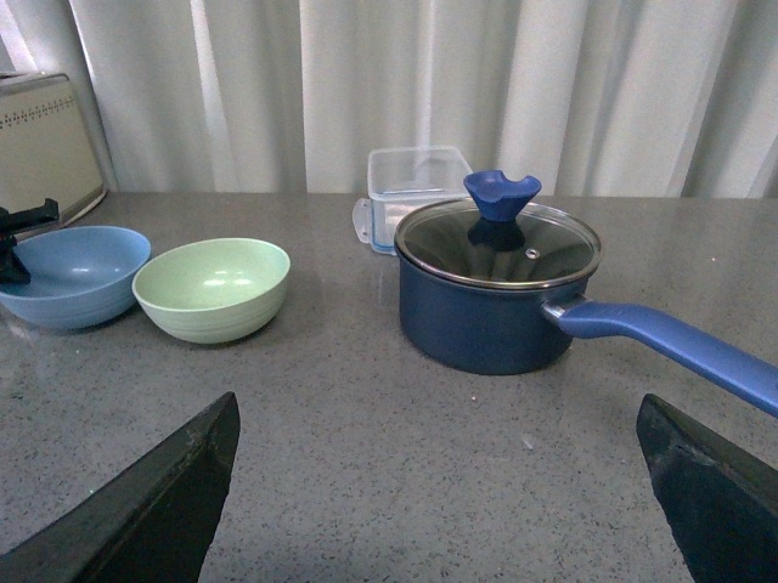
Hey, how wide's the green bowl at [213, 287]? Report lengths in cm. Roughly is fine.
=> It measures about 13 centimeters.
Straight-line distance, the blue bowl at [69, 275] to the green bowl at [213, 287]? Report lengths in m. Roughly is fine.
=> It comes to 0.16 meters.
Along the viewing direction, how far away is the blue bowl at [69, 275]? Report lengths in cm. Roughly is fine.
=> It's roughly 50 centimeters from the lens.
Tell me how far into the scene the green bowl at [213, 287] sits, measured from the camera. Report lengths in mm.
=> Somewhere near 488 millimeters.
